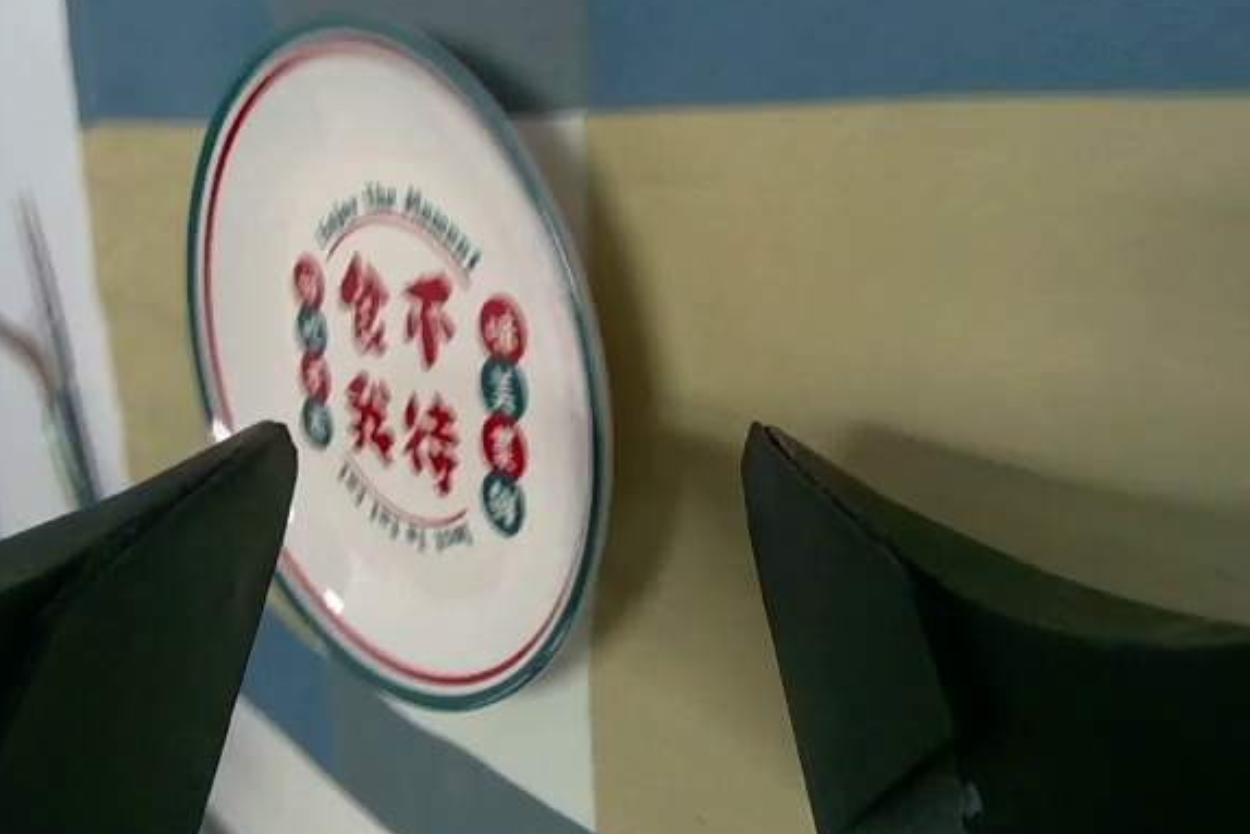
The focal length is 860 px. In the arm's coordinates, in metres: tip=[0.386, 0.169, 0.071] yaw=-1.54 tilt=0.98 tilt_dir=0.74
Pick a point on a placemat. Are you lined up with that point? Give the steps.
Placemat: pixel (902, 251)
Going straight down, the gripper lands at: (701, 389)
Gap right in the image: about 0.041 m
Gap up in the image: about 0.033 m
Image right, in the arm's axes = (cos(yaw), sin(yaw)) = (cos(-1.54), sin(-1.54)) = (0.031, -1.000)
Image up, in the arm's axes = (-sin(yaw), cos(yaw)) = (1.000, 0.031)
Move = gap right * image right + gap up * image up = 0.041 * (0.031, -1.000) + 0.033 * (1.000, 0.031) = (0.034, -0.040) m
Goal = tip + move = (0.386, 0.169) + (0.034, -0.040) = (0.420, 0.129) m
Distance to move = sqrt(0.034^2 + (-0.040)^2) = 0.052 m
Lined up (within 0.02 m)? 0.052 >= 0.02, so no
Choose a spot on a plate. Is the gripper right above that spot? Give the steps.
Plate: pixel (517, 447)
Going straight down, the gripper lands at: (701, 389)
Gap right in the image: about -0.057 m
Gap up in the image: about -0.026 m
Image right, in the arm's axes = (cos(yaw), sin(yaw)) = (cos(-1.54), sin(-1.54)) = (0.031, -1.000)
Image up, in the arm's axes = (-sin(yaw), cos(yaw)) = (1.000, 0.031)
Move = gap right * image right + gap up * image up = -0.057 * (0.031, -1.000) + (-0.026) * (1.000, 0.031) = (-0.028, 0.056) m
Goal = tip + move = (0.386, 0.169) + (-0.028, 0.056) = (0.358, 0.225) m
Distance to move = sqrt((-0.028)^2 + 0.056^2) = 0.063 m
Lined up (within 0.02 m)? 0.063 >= 0.02, so no
